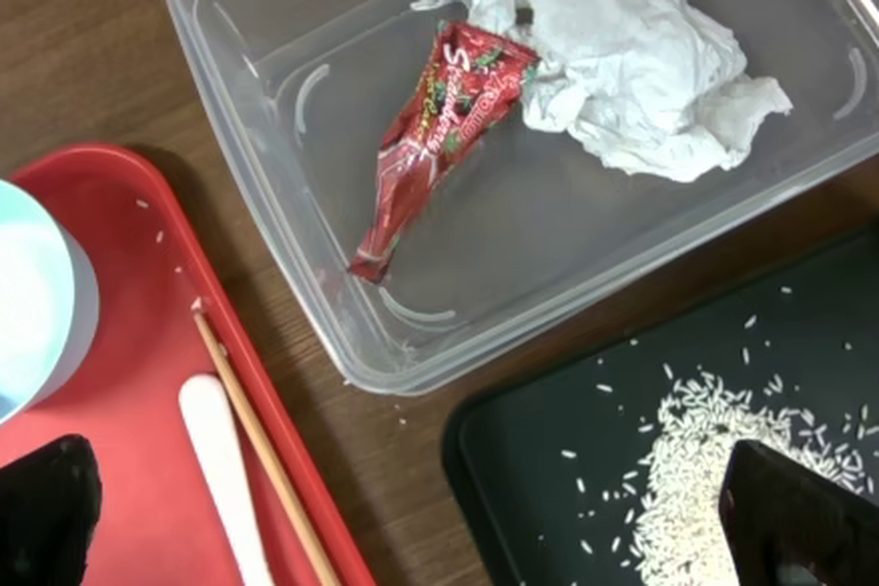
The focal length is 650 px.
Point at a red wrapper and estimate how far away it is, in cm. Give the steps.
Position in the image: (480, 65)
Opposite edges: (367, 278), (494, 34)
Size in the image = sqrt((494 - 367)^2 + (278 - 34)^2) = 275 px
Real size ≈ 13.3 cm
Depth = focal length * real size / size in the image = 650 * 13.3 / 275 = 31.4 cm
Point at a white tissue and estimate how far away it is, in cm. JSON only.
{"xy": [645, 89], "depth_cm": 27.4}
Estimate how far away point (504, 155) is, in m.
0.333
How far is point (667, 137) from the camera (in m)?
0.283
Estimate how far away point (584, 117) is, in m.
0.310
